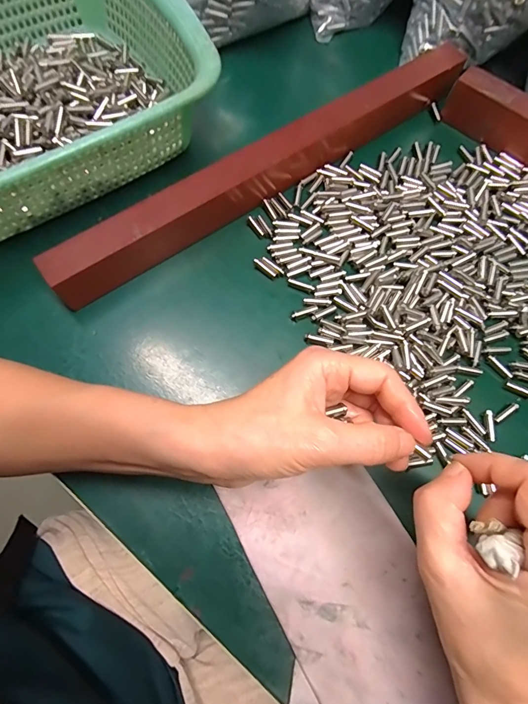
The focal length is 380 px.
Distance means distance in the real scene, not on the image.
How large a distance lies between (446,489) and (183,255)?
238 millimetres

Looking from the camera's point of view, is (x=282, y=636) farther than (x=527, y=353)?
No

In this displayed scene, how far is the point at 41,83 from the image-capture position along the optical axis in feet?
0.937

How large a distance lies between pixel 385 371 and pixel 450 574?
9.0 cm

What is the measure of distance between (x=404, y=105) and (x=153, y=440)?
372 mm

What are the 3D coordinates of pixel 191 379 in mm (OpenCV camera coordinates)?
(-50, 19, 264)

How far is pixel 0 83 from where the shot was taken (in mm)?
286

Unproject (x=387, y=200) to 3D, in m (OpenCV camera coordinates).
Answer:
(0.102, -0.126, 0.315)

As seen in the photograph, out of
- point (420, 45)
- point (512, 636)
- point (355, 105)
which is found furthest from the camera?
point (420, 45)

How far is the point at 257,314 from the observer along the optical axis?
0.285m

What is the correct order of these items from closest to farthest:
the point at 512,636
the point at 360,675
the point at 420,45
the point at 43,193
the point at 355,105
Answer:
1. the point at 512,636
2. the point at 360,675
3. the point at 43,193
4. the point at 355,105
5. the point at 420,45

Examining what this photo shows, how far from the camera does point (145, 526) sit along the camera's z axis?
23.3cm

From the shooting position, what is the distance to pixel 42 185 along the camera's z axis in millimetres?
255

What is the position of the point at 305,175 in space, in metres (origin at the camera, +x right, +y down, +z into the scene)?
(0.036, -0.152, 0.326)

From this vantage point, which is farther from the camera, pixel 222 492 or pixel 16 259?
pixel 16 259

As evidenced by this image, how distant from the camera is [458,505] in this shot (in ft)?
0.538

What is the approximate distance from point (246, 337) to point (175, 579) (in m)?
0.159

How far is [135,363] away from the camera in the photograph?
26.4 centimetres

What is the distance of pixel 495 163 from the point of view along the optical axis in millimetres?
338

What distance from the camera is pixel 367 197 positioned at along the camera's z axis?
1.030 feet

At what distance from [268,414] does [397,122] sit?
0.331m

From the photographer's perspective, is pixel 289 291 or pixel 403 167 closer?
pixel 289 291

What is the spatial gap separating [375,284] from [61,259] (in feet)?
0.725
